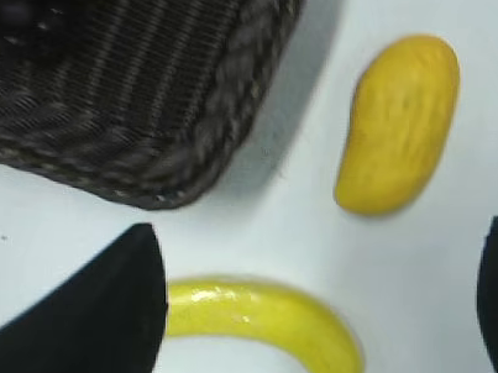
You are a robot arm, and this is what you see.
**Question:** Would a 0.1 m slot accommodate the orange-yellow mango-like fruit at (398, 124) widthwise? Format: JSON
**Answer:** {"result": true}

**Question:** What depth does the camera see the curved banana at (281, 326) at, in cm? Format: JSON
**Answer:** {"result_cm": 34.0}

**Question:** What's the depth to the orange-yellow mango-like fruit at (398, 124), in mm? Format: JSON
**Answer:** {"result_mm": 328}

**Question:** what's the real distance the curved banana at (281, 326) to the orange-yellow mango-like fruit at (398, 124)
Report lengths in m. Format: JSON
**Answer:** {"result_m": 0.131}

